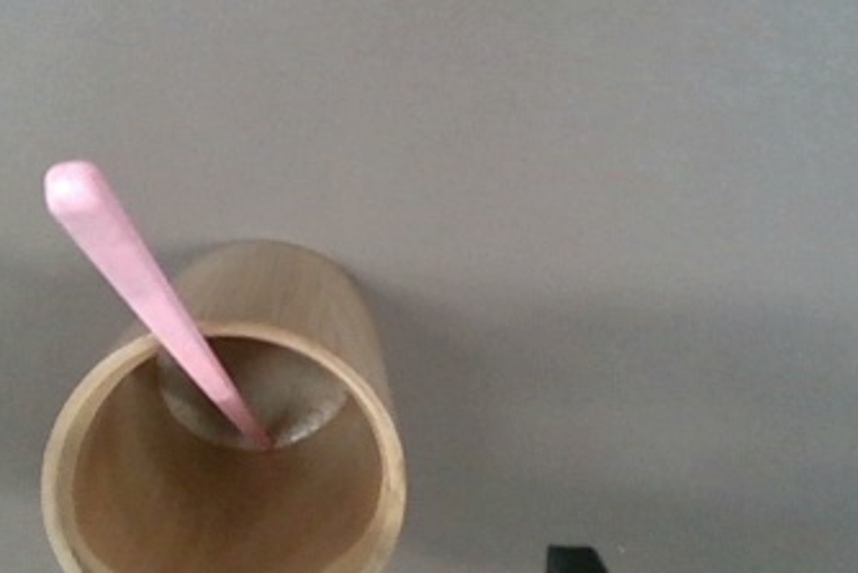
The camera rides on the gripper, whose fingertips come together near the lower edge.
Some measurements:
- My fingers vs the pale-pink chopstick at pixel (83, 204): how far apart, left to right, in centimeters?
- Something like 2.4 centimeters left.
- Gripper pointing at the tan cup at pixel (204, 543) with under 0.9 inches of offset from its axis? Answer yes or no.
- No
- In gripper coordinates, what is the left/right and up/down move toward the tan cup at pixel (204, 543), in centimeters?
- Go 2.2 centimeters left and 4.6 centimeters down.
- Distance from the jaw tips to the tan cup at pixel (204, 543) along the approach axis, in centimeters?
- The tan cup at pixel (204, 543): 10.6 centimeters.
